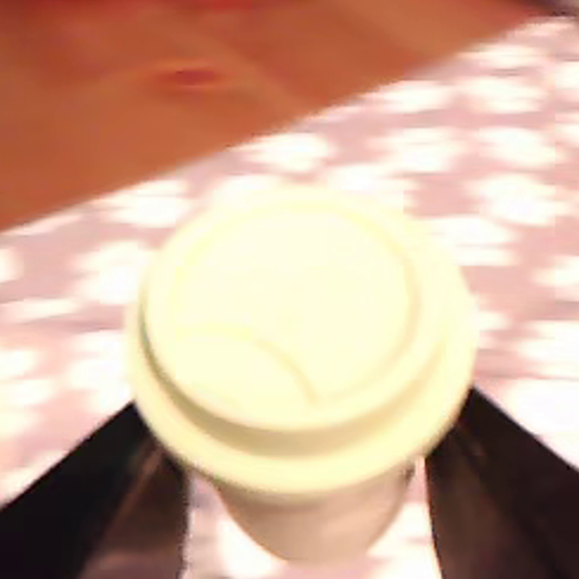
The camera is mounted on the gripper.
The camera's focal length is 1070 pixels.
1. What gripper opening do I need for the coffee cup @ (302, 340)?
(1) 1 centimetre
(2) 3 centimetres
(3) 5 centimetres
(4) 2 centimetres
2
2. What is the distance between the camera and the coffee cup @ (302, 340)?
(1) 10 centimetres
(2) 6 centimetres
1
